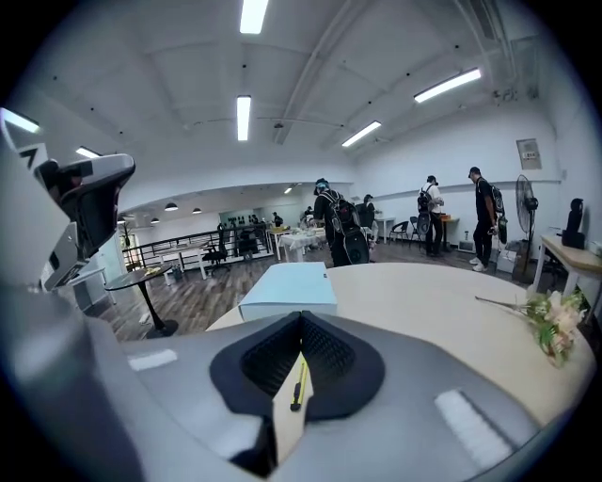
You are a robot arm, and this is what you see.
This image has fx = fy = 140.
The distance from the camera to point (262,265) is 332.7 centimetres.
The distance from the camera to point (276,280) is 45.0 centimetres.
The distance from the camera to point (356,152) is 452.4 centimetres.
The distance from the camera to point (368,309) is 33.5 centimetres.
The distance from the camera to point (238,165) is 359.5 centimetres.
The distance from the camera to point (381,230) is 466.4 centimetres.
